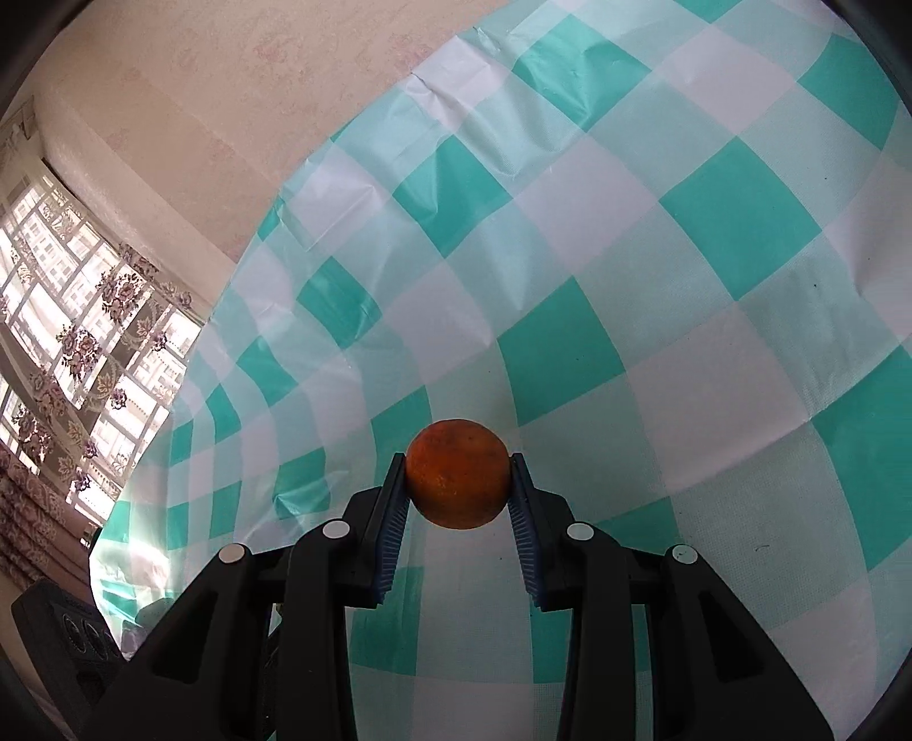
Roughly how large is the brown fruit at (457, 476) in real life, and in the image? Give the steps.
Real size ≈ 3.6 cm
Opposite edges: (457, 419), (457, 529)
Size in the image = 529 - 419 = 110 px
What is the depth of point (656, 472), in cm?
10.3
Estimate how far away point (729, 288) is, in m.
0.106
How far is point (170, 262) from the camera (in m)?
0.726
